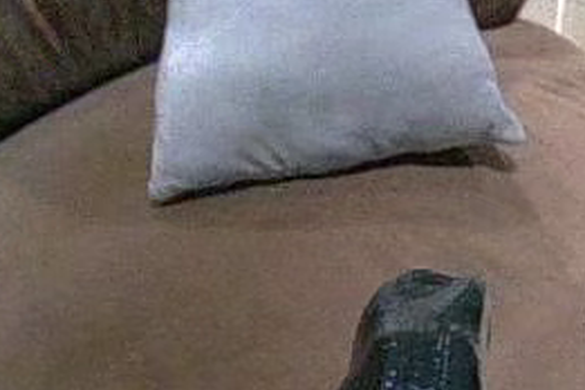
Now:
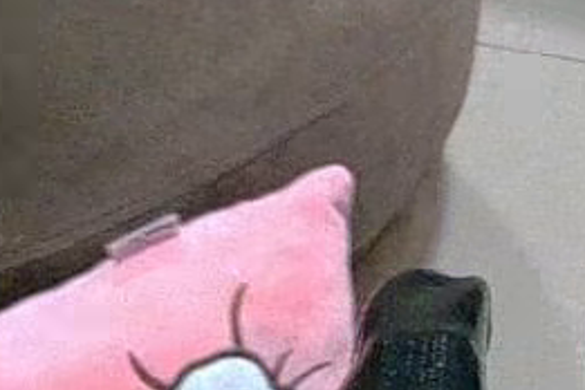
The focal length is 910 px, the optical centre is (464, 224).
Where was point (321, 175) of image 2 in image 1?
out of view
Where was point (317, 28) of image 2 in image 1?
[531, 334]
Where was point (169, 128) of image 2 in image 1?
out of view
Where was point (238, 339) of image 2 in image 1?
out of view
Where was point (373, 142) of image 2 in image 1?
out of view
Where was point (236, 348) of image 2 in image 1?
out of view
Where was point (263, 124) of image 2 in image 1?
out of view
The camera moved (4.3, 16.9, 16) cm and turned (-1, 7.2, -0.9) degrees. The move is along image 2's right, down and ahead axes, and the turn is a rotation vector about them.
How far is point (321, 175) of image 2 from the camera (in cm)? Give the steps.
Match in image 1: out of view, so can't triangulate
Depth by eye ≈ 40.3 cm
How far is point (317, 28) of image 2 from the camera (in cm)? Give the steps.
Match in image 1: (531, 334)
Lens distortion: small
Without the rotation = (531, 334) rotated by (1, -7.2, 0.9) degrees = (415, 318)
Disparity in y = 318 - 28 = 290 px
Pixels from centre = 318 - 224 = 94 px
Depth = (focal length × move down - pixels from centre × move ahead) / disparity = (910 × 16.9 - 94 × 16) / 290 = (15379 - 1504) / 290 = 13875 / 290 = 47.8 cm
